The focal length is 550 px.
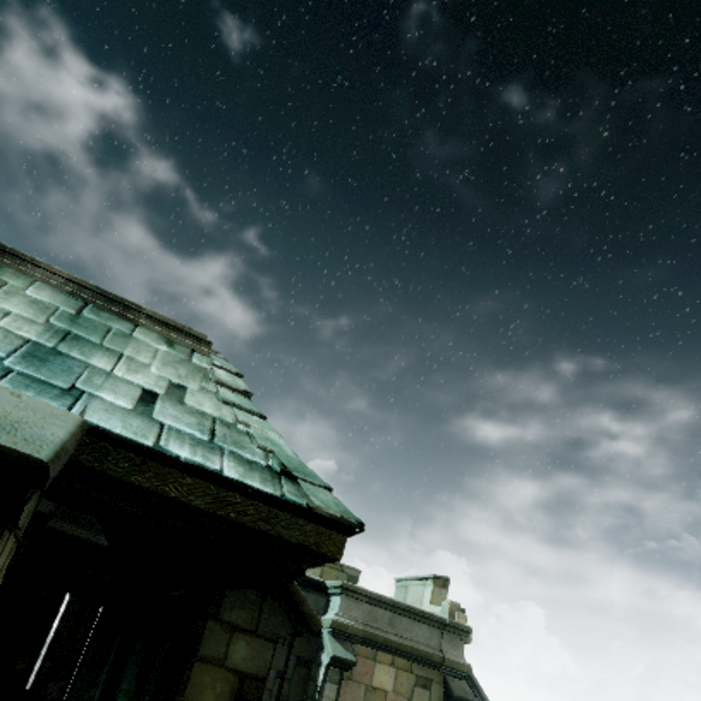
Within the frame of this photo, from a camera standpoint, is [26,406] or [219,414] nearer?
[26,406]

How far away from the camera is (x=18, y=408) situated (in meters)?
2.75

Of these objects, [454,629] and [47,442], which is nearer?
[47,442]

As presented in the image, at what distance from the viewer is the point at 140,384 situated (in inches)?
153

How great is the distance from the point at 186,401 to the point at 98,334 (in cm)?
93

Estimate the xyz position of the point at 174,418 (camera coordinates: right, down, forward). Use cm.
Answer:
(-124, 48, 369)

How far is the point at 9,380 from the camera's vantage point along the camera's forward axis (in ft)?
10.0

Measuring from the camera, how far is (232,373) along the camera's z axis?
4.70 m

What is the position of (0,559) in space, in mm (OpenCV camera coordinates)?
(-1857, 1110, 2653)

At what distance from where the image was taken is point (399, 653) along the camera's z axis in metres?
14.4

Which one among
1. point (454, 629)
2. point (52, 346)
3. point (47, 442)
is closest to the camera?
point (47, 442)

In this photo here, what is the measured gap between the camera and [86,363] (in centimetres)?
377

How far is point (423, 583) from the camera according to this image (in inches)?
698

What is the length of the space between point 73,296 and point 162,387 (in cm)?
127

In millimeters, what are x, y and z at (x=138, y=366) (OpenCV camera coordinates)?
(-1654, 140, 4102)

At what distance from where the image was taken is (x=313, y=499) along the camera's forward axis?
11.8ft

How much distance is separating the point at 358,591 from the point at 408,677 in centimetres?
262

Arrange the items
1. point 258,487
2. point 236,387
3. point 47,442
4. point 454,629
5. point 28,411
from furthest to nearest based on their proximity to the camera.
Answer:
point 454,629, point 236,387, point 258,487, point 28,411, point 47,442

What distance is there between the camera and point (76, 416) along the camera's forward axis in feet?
10.0

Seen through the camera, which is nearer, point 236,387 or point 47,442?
point 47,442

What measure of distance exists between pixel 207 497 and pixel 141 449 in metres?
0.50

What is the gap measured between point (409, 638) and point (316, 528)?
43.3 feet

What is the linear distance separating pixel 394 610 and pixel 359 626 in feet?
3.95
